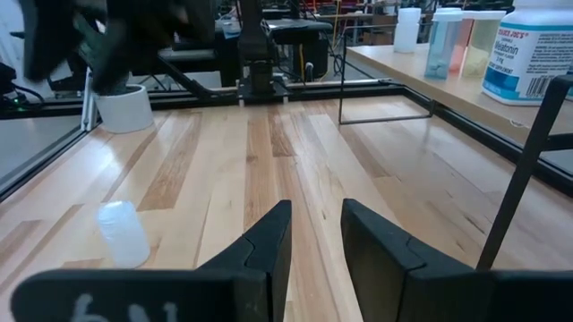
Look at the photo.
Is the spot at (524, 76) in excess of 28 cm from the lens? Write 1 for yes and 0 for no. 0
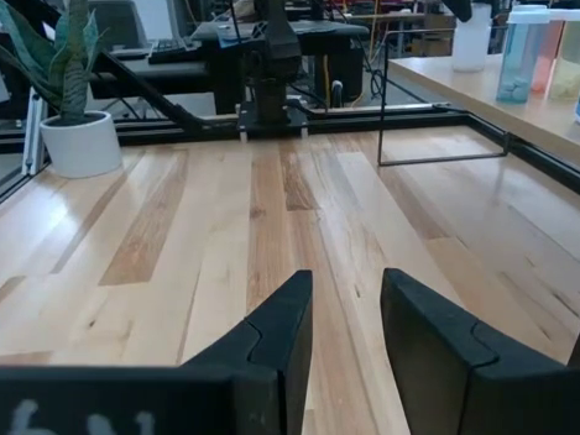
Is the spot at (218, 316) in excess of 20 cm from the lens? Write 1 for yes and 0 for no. 1
